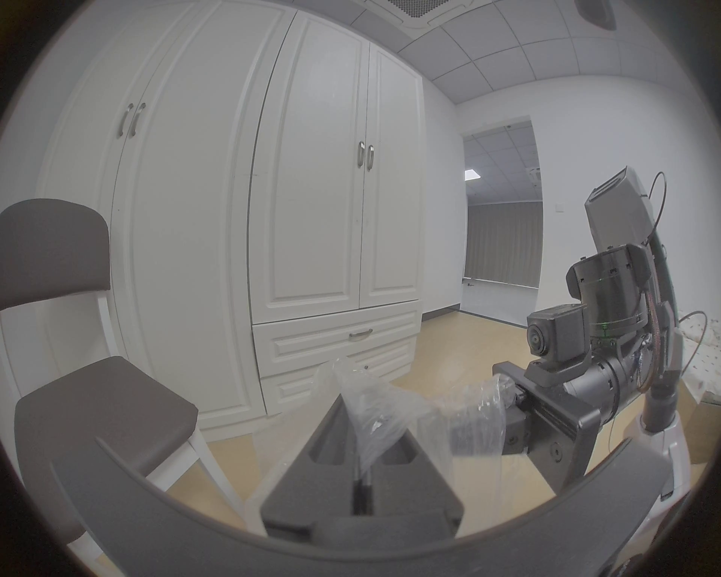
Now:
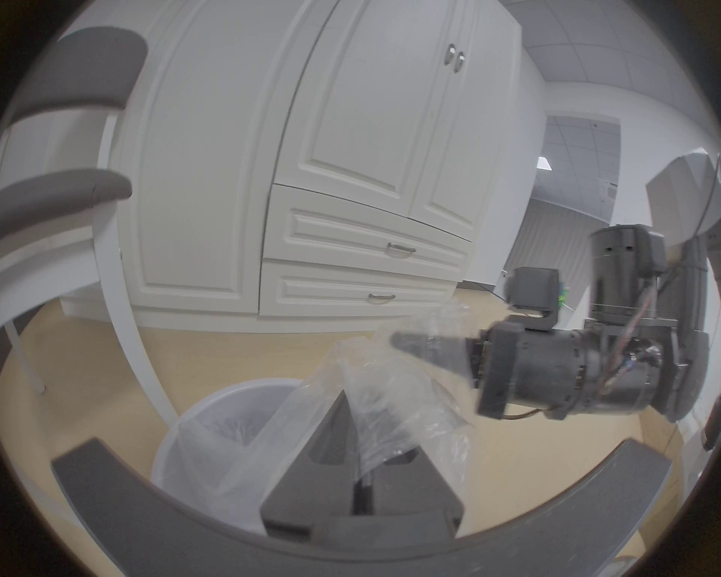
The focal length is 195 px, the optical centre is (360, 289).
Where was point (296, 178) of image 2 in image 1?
[267, 315]
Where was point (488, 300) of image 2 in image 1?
[456, 320]
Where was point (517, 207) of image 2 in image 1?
[457, 230]
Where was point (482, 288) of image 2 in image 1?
[447, 311]
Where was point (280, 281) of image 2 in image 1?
[277, 388]
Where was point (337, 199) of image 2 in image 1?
[302, 321]
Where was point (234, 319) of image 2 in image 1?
[248, 424]
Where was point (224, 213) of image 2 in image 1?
[221, 355]
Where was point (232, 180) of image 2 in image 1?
[220, 331]
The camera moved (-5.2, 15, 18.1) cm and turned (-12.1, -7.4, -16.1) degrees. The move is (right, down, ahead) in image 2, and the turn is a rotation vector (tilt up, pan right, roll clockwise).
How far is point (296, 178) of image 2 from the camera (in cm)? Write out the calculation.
Match in image 1: (267, 315)
Lens distortion: too large to triangulate
Depth by eye: about 40.8 cm
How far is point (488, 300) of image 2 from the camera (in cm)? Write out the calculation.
Match in image 1: (456, 320)
Lens distortion: too large to triangulate
Depth by eye: about 176.0 cm
